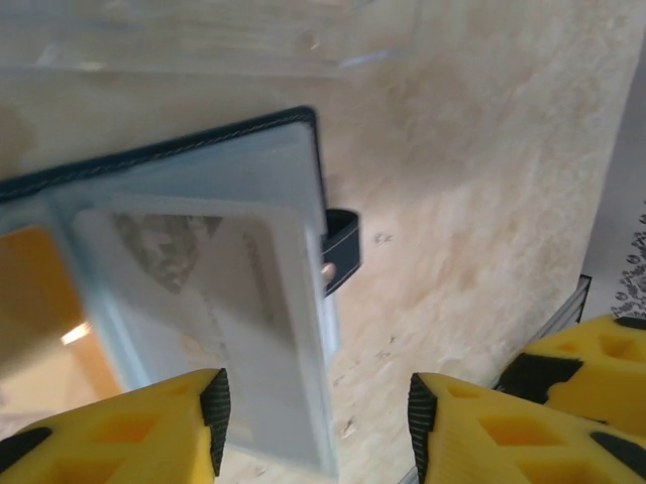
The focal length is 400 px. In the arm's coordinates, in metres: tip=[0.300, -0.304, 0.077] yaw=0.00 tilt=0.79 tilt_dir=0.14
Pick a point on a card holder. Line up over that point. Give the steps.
Card holder: pixel (238, 187)
Going straight down, the gripper lands at: (193, 303)
Gap right in the picture: about 0.017 m
Gap up in the picture: about 0.038 m
Picture right, in the arm's axes = (cos(yaw), sin(yaw)) = (cos(0.00), sin(0.00)) = (1.000, 0.000)
Picture up, in the arm's axes = (-sin(yaw), cos(yaw)) = (0.000, 1.000)
Move = gap right * picture right + gap up * picture up = 0.017 * (1.000, 0.000) + 0.038 * (0.000, 1.000) = (0.017, 0.038) m
Target = tip + move = (0.300, -0.304) + (0.017, 0.038) = (0.317, -0.266) m
Length of the move = sqrt(0.017^2 + 0.038^2) = 0.042 m
Lined up before the move (within 0.02 m)? 0.042 >= 0.02, so no
